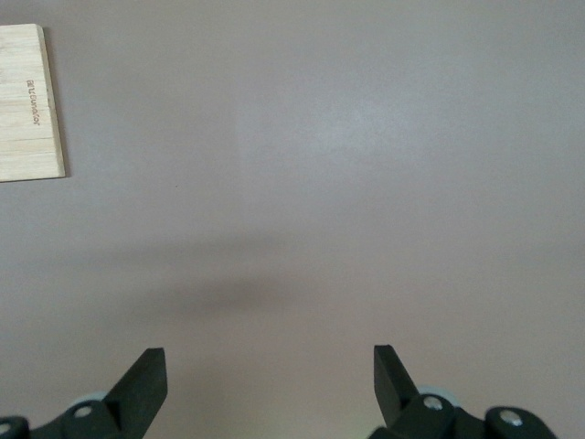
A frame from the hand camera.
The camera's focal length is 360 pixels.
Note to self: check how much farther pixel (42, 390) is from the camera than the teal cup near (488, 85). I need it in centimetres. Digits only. Not found.
